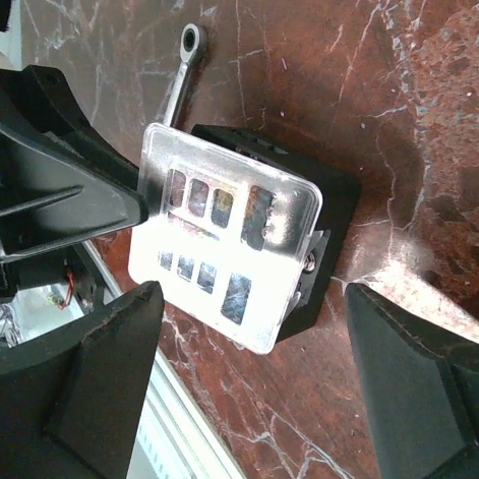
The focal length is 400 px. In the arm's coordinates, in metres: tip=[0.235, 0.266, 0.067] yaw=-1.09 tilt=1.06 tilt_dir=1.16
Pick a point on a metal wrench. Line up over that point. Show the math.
Metal wrench: at (182, 65)
Where the gripper would land: (275, 281)
Error right in the image ≈ -0.115 m
Error up in the image ≈ 0.114 m
Image right, in the arm's axes = (cos(yaw), sin(yaw)) = (cos(-1.09), sin(-1.09)) = (0.462, -0.887)
Image up, in the arm's axes = (-sin(yaw), cos(yaw)) = (0.887, 0.462)
Move = error right × image right + error up × image up = -0.115 × (0.462, -0.887) + 0.114 × (0.887, 0.462) = (0.048, 0.155) m
Target = tip + move = (0.235, 0.266) + (0.048, 0.155) = (0.283, 0.421) m
Length of the move = √(0.048² + 0.155²) = 0.162 m
Already lined up (within 0.02 m)? 0.162 ≥ 0.02, so no
